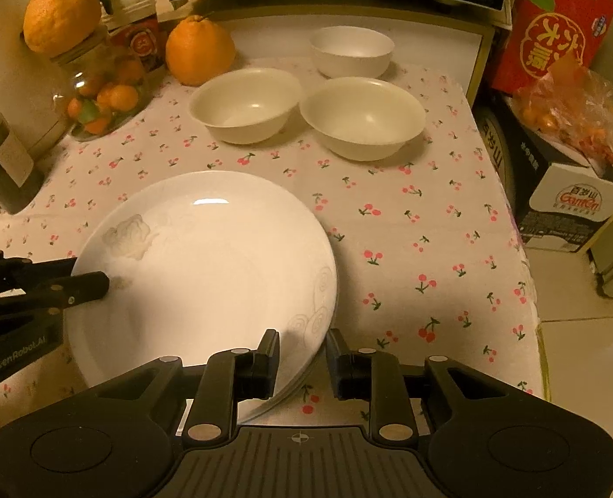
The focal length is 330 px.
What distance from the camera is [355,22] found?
38.5cm

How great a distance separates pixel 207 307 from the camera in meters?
0.187

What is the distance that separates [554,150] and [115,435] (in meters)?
0.645

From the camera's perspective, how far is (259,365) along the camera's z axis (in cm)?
9.5

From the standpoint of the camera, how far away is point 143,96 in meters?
0.357

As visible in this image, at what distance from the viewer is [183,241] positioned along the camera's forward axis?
21.1 cm

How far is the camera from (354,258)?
240 millimetres

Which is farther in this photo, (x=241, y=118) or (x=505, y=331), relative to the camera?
(x=241, y=118)

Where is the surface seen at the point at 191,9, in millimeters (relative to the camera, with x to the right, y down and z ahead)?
(-179, -380, 392)

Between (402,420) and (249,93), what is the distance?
0.355m

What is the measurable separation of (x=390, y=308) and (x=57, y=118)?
1.578 ft

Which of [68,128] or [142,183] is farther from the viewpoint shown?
[68,128]

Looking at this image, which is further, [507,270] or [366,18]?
[366,18]

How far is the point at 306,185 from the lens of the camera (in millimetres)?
280

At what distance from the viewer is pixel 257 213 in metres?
0.204

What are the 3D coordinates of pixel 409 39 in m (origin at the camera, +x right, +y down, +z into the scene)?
(0.152, -0.312, 0.397)

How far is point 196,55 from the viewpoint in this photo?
1.122ft

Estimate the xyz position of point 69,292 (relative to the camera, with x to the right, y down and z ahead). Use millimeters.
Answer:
(-138, 24, 153)

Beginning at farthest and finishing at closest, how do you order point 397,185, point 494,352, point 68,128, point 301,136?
point 68,128, point 301,136, point 397,185, point 494,352

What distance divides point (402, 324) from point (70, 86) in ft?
1.486

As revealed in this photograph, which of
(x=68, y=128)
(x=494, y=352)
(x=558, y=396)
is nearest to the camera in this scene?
(x=494, y=352)

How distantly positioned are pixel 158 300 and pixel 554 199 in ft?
2.061

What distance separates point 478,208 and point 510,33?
1.505 feet
